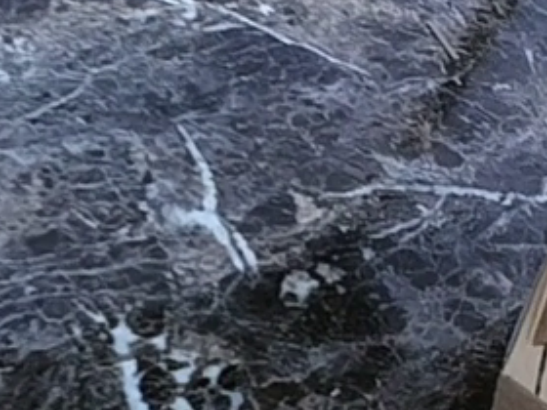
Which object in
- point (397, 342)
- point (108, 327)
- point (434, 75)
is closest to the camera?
point (108, 327)

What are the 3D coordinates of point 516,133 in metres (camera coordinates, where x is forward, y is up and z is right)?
(0.336, 0.038, 0.128)

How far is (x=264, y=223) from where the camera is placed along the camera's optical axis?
0.834 feet

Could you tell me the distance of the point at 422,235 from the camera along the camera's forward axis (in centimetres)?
27.4

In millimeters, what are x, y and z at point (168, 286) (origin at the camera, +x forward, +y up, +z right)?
(227, -28, -36)

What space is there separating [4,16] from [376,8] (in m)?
0.20

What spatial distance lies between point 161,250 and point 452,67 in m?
0.20

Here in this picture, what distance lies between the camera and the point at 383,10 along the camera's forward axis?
0.37 m

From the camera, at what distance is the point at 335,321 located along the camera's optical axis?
0.780ft

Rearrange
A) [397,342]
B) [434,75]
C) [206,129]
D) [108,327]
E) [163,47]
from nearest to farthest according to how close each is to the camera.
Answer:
1. [108,327]
2. [397,342]
3. [206,129]
4. [163,47]
5. [434,75]

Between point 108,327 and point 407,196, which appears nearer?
point 108,327

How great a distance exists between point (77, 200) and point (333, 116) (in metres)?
0.12

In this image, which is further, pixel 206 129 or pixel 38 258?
pixel 206 129

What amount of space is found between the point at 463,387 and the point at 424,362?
0.060 feet

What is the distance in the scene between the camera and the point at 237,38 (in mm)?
316

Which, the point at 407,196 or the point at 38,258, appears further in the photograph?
the point at 407,196

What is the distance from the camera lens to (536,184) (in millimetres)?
318

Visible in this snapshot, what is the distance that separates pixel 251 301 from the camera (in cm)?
23.2

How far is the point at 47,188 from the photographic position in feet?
0.77

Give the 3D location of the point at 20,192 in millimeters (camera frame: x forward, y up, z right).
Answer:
(231, 5, -91)

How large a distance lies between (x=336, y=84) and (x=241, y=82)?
0.158ft

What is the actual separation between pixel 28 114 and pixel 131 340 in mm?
105

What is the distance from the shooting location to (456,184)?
11.76 inches
